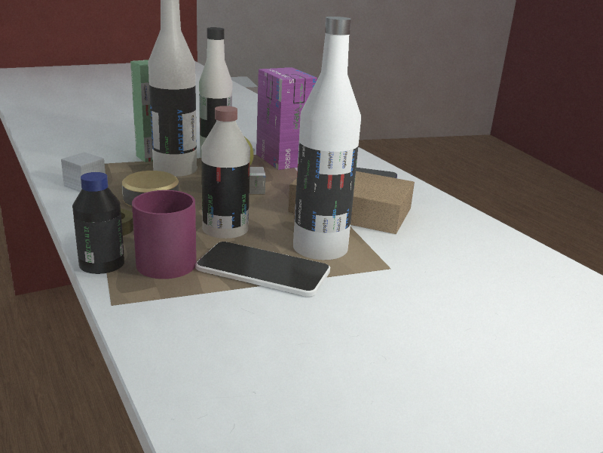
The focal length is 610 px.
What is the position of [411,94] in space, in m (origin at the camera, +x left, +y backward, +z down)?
(-0.679, -3.801, -0.814)

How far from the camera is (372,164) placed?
3.843 ft

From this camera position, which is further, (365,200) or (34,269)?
(34,269)

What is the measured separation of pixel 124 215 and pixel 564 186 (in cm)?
293.5

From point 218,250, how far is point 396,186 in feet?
1.00

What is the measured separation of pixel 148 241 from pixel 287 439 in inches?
12.30

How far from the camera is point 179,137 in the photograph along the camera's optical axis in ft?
3.38

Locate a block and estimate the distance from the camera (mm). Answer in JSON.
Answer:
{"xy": [80, 167], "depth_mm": 951}

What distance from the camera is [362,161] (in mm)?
1184

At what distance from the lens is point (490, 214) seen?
2.88 metres

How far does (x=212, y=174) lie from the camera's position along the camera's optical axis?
817 mm

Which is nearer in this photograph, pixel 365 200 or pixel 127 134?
pixel 365 200

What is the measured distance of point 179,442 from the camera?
1.676ft

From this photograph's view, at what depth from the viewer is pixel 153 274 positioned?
0.74 meters

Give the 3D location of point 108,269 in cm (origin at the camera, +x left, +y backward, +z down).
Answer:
(23.6, -75.0, 5.2)

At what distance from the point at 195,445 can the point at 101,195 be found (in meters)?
0.34

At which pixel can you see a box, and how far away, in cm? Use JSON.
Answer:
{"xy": [281, 114], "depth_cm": 107.1}

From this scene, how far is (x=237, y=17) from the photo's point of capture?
3289 millimetres

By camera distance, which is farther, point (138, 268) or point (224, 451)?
point (138, 268)
